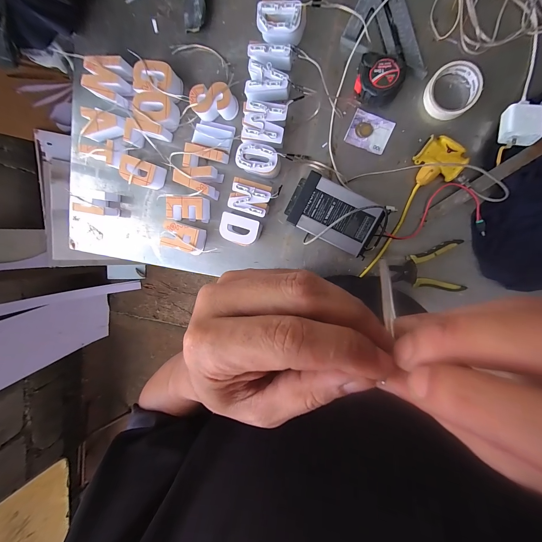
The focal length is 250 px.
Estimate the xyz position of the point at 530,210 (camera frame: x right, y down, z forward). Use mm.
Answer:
(486, -113, 474)

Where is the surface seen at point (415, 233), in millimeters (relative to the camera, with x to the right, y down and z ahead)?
(305, -79, 532)

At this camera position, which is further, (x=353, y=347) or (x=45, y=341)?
(x=45, y=341)

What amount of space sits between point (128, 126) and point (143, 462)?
0.61 metres

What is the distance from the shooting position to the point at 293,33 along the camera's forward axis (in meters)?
0.48

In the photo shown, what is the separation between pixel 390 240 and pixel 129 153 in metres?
0.62

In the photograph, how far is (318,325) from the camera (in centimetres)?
9.9

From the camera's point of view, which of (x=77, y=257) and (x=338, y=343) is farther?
(x=77, y=257)

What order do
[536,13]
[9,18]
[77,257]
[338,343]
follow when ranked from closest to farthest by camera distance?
[338,343] < [536,13] < [9,18] < [77,257]

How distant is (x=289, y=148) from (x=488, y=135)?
1.280 ft

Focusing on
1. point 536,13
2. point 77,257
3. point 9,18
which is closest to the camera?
point 536,13

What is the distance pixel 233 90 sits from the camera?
1.779ft

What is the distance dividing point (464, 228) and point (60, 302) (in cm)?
181.2

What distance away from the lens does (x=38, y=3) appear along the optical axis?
506 mm

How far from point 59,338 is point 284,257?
1.55 meters

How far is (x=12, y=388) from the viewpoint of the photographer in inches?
49.87

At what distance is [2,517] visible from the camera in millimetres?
1087

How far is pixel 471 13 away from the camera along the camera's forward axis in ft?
1.54

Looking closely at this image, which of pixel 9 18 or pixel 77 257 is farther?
pixel 77 257

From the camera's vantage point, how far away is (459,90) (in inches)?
19.72

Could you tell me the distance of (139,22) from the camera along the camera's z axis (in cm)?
56.3

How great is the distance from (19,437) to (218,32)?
205.8 centimetres

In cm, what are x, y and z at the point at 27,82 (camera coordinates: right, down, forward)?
(-100.9, -78.3, 105.1)
